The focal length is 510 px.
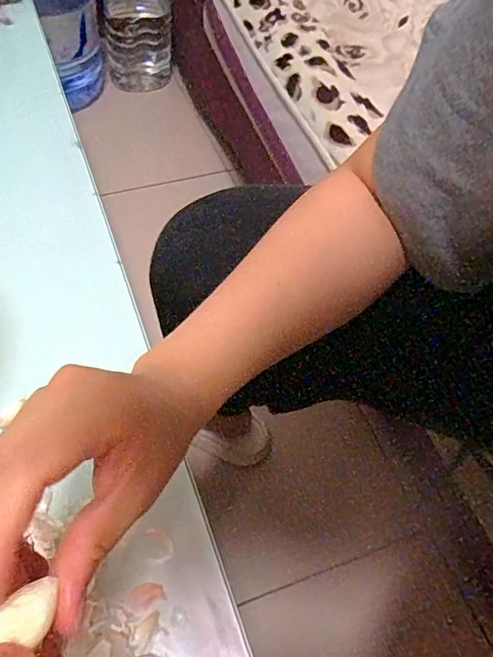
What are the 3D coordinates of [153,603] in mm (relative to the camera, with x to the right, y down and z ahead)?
(-54, 153, 283)

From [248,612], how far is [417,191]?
2.007 ft

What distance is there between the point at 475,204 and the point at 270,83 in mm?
547

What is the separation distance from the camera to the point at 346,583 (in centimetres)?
74.5

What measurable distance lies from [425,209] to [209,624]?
273 millimetres

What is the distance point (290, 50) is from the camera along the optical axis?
0.748 m

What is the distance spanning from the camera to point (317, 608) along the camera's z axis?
723mm

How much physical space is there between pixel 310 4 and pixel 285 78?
174 mm

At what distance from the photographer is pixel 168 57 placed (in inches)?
50.08

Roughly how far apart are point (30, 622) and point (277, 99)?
0.743 metres

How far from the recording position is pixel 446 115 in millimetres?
281

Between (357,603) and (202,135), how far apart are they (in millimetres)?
1344

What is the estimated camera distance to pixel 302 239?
0.321 meters

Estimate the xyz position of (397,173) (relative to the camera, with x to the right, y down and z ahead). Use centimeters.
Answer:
(8.8, -9.5, 31.8)

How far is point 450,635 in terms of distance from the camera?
0.716 metres

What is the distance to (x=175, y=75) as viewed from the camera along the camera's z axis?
135.3 centimetres

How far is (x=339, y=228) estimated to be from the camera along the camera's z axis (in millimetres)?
327

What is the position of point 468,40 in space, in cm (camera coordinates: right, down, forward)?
(10.6, -14.3, 26.1)
